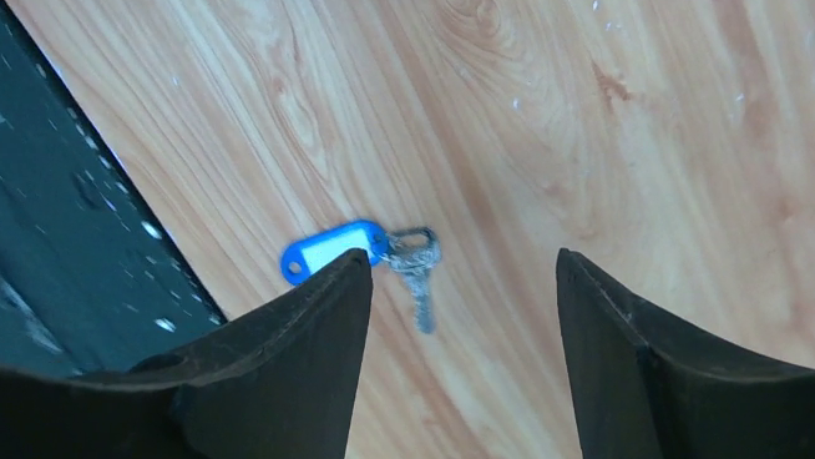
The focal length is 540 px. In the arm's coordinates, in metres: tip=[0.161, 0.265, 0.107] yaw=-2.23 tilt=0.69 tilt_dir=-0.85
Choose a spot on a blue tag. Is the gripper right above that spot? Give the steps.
Blue tag: pixel (310, 252)
Spot straight below the gripper: (423, 198)
Offset right in the image ≈ -0.051 m
Offset up in the image ≈ -0.022 m
Image right, in the arm's axes = (cos(yaw), sin(yaw)) = (cos(-2.23), sin(-2.23)) = (-0.612, -0.790)
Image up, in the arm's axes = (-sin(yaw), cos(yaw)) = (0.790, -0.612)
Move = offset right × image right + offset up × image up = -0.051 × (-0.612, -0.790) + (-0.022) × (0.790, -0.612) = (0.014, 0.054) m
New position = tip + move = (0.161, 0.265) + (0.014, 0.054) = (0.175, 0.319) m
Distance to move = √(0.014² + 0.054²) = 0.056 m
Lined up (within 0.02 m)? 0.056 ≥ 0.02, so no
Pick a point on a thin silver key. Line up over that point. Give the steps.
Thin silver key: pixel (414, 252)
Spot straight below the gripper: (423, 198)
Offset right in the image ≈ -0.005 m
Offset up in the image ≈ -0.024 m
Image right, in the arm's axes = (cos(yaw), sin(yaw)) = (cos(-2.23), sin(-2.23)) = (-0.612, -0.790)
Image up, in the arm's axes = (-sin(yaw), cos(yaw)) = (0.790, -0.612)
Move = offset right × image right + offset up × image up = -0.005 × (-0.612, -0.790) + (-0.024) × (0.790, -0.612) = (-0.016, 0.019) m
New position = tip + move = (0.161, 0.265) + (-0.016, 0.019) = (0.145, 0.284) m
Distance to move = √((-0.016)² + 0.019²) = 0.025 m
Lined up before the move (within 0.02 m)? 0.025 ≥ 0.02, so no
